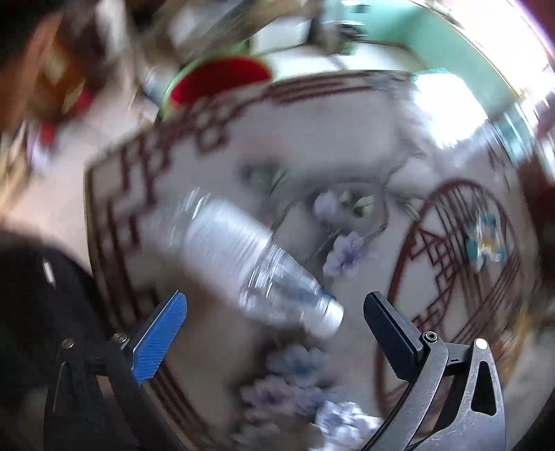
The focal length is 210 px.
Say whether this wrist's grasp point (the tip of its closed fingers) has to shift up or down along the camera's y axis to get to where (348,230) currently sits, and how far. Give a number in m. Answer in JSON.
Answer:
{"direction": "up", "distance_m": 0.033}

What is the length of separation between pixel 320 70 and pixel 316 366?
5.880 feet

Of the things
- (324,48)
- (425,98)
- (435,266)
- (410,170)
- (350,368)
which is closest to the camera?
(350,368)

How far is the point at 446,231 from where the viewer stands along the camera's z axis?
0.671ft

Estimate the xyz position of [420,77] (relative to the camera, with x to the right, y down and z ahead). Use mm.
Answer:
(315, -321, 286)

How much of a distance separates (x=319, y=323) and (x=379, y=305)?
0.099m

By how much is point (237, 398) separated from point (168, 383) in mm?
74

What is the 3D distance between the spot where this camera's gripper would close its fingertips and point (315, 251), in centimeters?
7.6

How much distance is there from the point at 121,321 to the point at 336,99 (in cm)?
37.7

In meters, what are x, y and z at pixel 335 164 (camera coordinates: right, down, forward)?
(0.067, -0.068, 0.217)

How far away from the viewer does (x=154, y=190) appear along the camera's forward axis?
202 mm

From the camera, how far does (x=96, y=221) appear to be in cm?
19.2

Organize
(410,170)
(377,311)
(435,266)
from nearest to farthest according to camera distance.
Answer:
1. (377,311)
2. (435,266)
3. (410,170)

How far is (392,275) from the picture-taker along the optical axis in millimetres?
190

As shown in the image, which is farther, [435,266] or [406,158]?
[406,158]

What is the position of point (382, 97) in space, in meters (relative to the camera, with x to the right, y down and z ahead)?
(0.170, -0.202, 0.253)

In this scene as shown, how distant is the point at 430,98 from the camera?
0.880 feet

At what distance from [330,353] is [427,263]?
5.79 inches

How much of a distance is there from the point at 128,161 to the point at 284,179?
0.637ft

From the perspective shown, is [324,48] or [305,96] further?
[324,48]

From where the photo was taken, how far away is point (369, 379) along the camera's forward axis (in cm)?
16.3

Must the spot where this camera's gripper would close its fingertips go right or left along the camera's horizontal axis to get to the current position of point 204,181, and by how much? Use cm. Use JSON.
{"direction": "left", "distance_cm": 7.2}

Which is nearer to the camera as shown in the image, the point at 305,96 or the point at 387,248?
the point at 387,248

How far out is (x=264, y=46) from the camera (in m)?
1.228

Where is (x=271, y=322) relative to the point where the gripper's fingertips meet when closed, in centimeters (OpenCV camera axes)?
(-0.2, 4.8, 4.8)

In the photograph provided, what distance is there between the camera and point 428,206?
8.31 inches

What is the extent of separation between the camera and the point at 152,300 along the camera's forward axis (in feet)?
0.579
